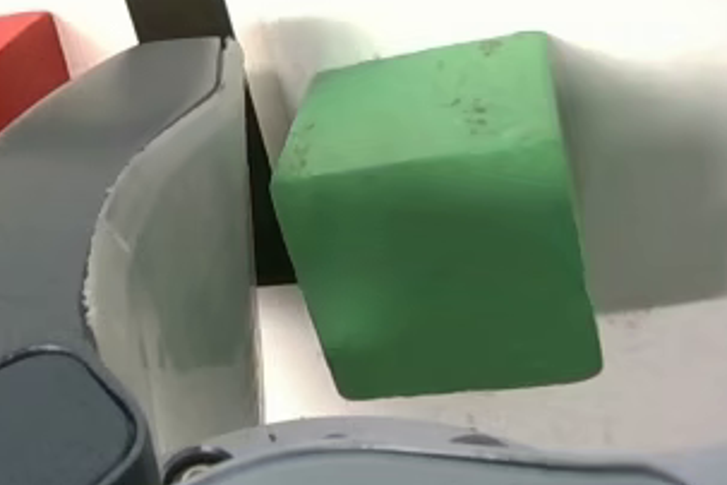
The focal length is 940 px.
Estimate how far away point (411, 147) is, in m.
0.127
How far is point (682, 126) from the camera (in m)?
0.153
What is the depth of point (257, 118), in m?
0.172
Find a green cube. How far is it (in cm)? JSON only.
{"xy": [423, 174], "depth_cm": 12.5}
